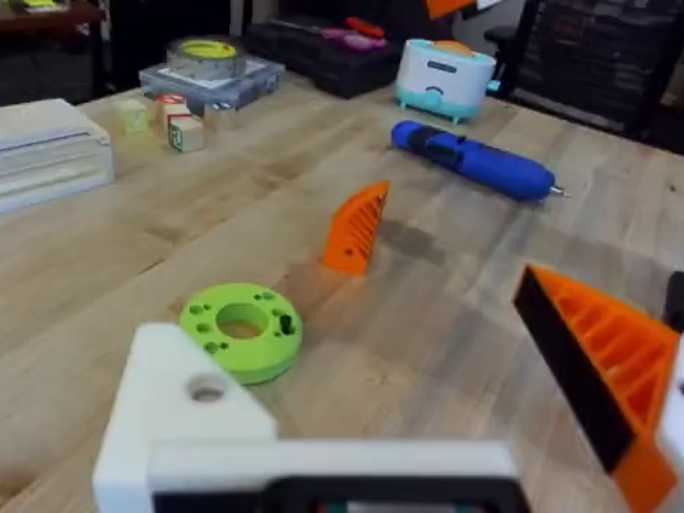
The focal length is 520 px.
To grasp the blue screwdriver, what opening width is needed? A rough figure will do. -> about 0.04 m
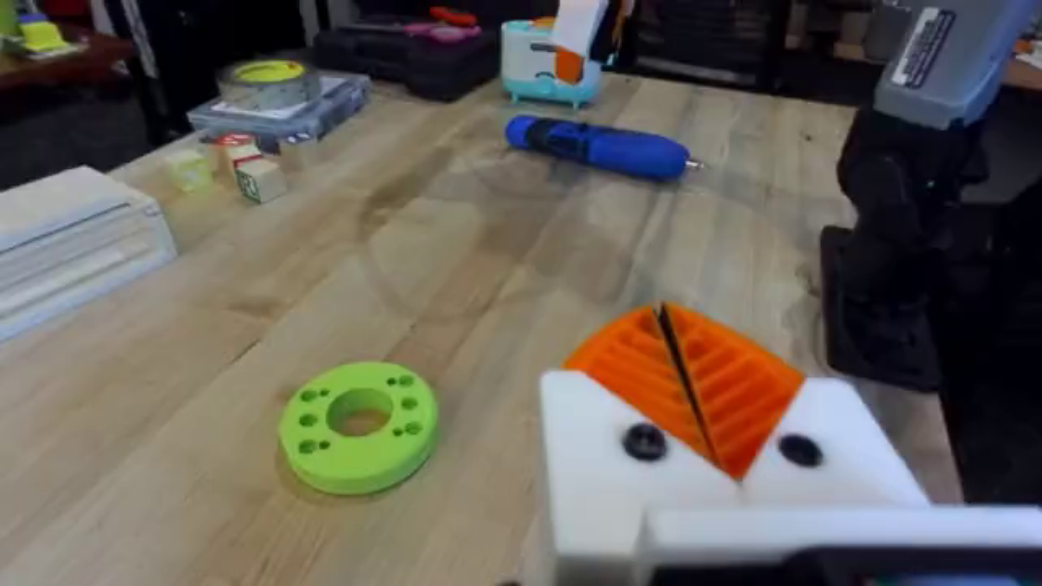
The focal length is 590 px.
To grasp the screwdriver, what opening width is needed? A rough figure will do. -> about 0.04 m
